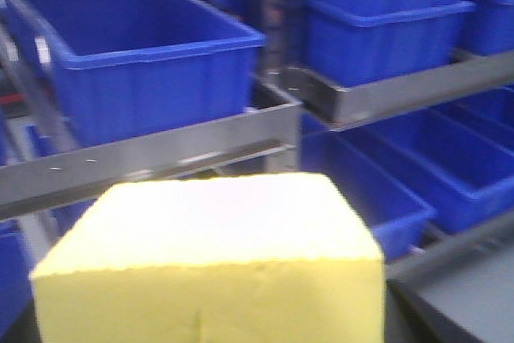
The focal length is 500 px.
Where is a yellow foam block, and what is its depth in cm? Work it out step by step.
Position in the image: (210, 309)
Edges: (35, 305), (384, 305)
Apparent span = 384 − 35 = 349 px
Actual span ≈ 5.8 cm
Depth = focal length × actual span ÷ apparent span = 500 × 5.8 ÷ 349 = 8.3 cm
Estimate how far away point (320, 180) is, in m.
0.12
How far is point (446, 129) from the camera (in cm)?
180.3
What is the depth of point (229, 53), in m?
0.86
